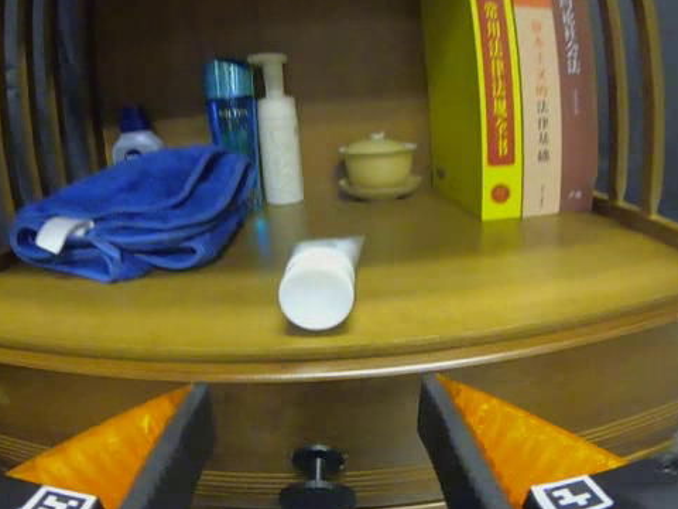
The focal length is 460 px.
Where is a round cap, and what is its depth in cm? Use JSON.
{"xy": [319, 280], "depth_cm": 23.8}
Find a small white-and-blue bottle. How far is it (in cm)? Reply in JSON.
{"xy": [134, 136], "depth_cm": 53.9}
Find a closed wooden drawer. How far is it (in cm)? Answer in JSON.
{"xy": [376, 414], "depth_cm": 22.0}
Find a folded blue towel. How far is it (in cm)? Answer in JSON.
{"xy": [136, 214], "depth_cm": 34.4}
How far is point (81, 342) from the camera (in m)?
0.239
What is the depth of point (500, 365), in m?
0.213
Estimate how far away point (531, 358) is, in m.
0.212
